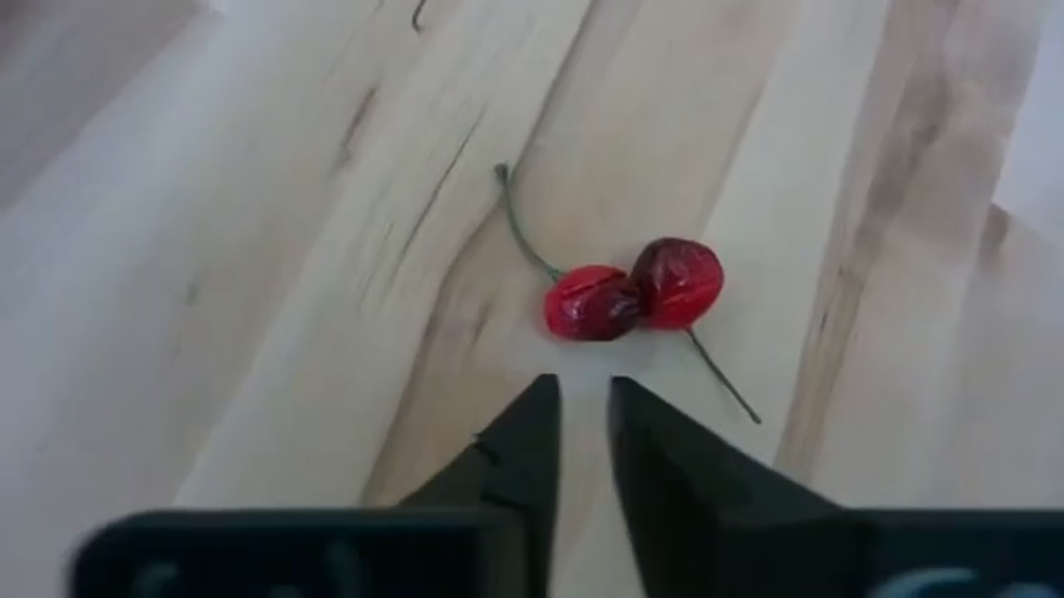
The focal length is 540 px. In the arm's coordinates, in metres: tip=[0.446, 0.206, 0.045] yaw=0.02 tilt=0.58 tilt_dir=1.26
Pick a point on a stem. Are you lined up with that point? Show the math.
Stem: at (689, 331)
Where the gripper would land: (555, 401)
Error right in the picture ≈ 0.036 m
Error up in the picture ≈ 0.018 m
Picture right, in the arm's axes = (cos(yaw), sin(yaw)) = (cos(0.02), sin(0.02)) = (1.000, 0.020)
Picture up, in the arm's axes = (-sin(yaw), cos(yaw)) = (-0.020, 1.000)
Move = error right · picture right + error up · picture up = 0.036 · (1.000, 0.020) + 0.018 · (-0.020, 1.000) = (0.036, 0.019) m
Goal = tip + move = (0.446, 0.206) + (0.036, 0.019) = (0.482, 0.225) m
Length of the move = √(0.036² + 0.019²) = 0.041 m
Lined up (within 0.02 m)? 0.041 ≥ 0.02, so no
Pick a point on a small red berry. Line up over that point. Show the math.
Small red berry: at (592, 298)
Where the gripper would land: (555, 401)
Error right in the picture ≈ 0.004 m
Error up in the picture ≈ 0.023 m
Picture right, in the arm's axes = (cos(yaw), sin(yaw)) = (cos(0.02), sin(0.02)) = (1.000, 0.020)
Picture up, in the arm's axes = (-sin(yaw), cos(yaw)) = (-0.020, 1.000)
Move = error right · picture right + error up · picture up = 0.004 · (1.000, 0.020) + 0.023 · (-0.020, 1.000) = (0.004, 0.023) m
Goal = tip + move = (0.446, 0.206) + (0.004, 0.023) = (0.450, 0.229) m
Length of the move = √(0.004² + 0.023²) = 0.023 m
Lined up before the move (within 0.02 m)? 0.023 ≥ 0.02, so no
